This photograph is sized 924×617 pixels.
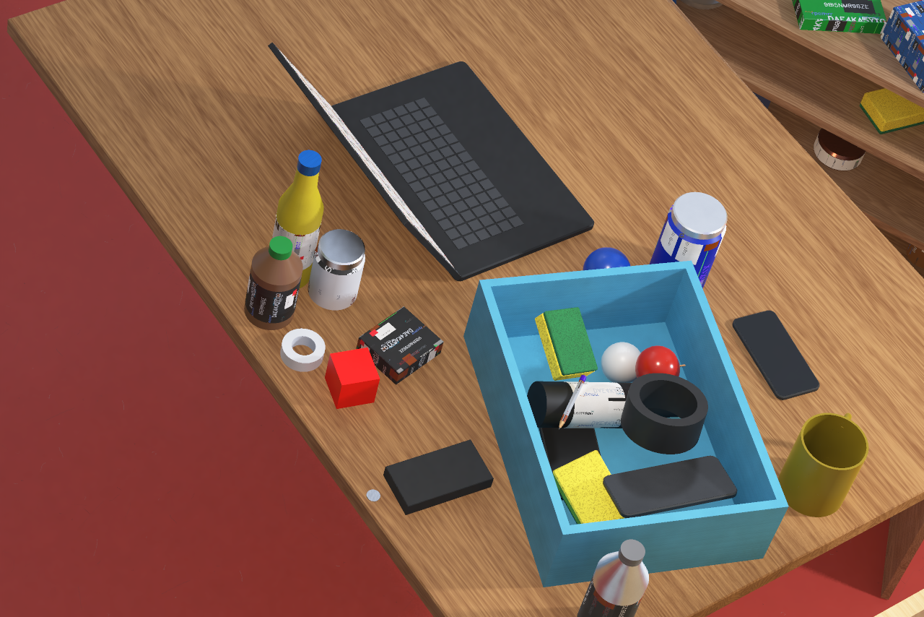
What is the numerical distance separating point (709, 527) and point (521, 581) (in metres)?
0.24

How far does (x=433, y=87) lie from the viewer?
3530 millimetres

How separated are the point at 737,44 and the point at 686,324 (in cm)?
91.9

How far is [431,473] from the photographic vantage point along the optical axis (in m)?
3.09

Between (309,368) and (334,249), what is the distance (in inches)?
6.30

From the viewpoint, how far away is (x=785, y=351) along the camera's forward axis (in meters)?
3.34

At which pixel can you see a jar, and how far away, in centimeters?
(336, 269), 318.8 centimeters

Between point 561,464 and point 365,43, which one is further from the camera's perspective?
point 365,43

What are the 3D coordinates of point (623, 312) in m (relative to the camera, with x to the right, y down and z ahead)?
(0.219, 0.005, 3.295)

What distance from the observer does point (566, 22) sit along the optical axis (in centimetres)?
368.3

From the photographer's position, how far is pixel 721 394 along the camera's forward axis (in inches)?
124.88

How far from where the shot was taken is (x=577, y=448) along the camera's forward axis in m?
3.17

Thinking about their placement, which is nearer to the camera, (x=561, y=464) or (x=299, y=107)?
(x=561, y=464)

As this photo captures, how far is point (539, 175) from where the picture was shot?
3.46 meters

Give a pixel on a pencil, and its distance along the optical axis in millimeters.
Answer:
(572,400), 3118 millimeters

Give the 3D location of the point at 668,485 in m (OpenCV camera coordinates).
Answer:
(0.261, 0.223, 3.070)

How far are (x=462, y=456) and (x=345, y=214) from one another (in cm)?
43.6

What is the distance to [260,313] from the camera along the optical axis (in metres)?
3.19

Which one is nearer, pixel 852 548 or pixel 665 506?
pixel 665 506
